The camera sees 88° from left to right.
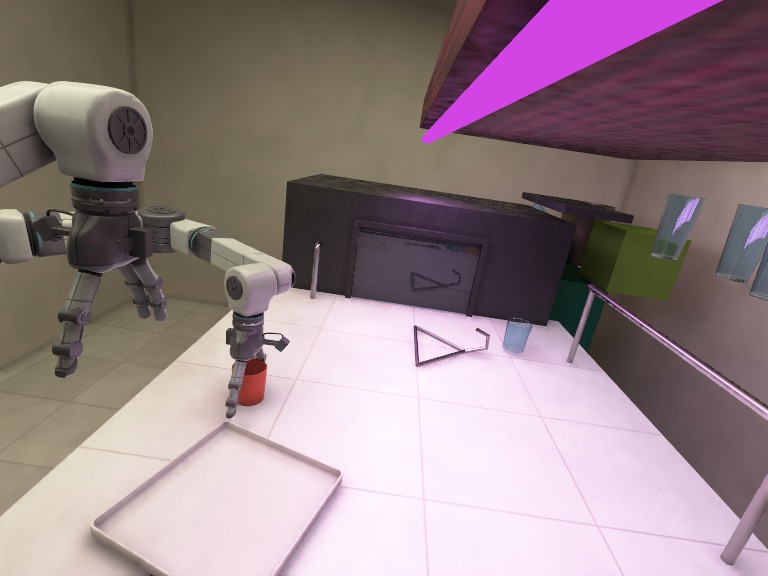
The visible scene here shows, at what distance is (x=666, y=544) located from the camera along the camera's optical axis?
66.6 centimetres

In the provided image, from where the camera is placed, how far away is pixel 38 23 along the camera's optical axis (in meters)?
2.065

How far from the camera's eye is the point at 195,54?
2.739 m

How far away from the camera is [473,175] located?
2.897 meters

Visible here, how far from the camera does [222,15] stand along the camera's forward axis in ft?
8.716

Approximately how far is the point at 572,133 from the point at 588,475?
2.873 feet

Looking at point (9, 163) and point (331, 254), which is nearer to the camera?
point (9, 163)

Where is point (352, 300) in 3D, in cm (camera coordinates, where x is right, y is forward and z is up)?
(-12.0, 151.9, -4.8)

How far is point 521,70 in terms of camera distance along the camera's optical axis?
10.27 inches

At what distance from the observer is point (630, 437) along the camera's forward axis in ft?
3.077

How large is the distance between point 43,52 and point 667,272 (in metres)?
3.289

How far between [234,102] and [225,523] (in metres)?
2.905

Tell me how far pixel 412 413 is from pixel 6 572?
67.5 cm

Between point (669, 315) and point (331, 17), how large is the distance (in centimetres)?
278.6

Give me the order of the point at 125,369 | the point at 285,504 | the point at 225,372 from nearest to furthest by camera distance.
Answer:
the point at 285,504 → the point at 225,372 → the point at 125,369

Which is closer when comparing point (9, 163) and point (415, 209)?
point (9, 163)

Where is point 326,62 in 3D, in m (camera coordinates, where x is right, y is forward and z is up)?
(-0.391, 2.714, 1.534)

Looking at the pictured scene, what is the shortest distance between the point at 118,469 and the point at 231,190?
2.683 metres

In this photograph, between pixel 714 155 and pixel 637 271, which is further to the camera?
pixel 637 271

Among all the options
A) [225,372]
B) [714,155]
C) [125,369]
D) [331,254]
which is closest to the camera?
[225,372]

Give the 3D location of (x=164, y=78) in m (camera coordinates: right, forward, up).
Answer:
(-1.539, 2.797, 1.469)

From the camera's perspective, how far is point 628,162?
9.241ft

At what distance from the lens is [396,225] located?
1443mm
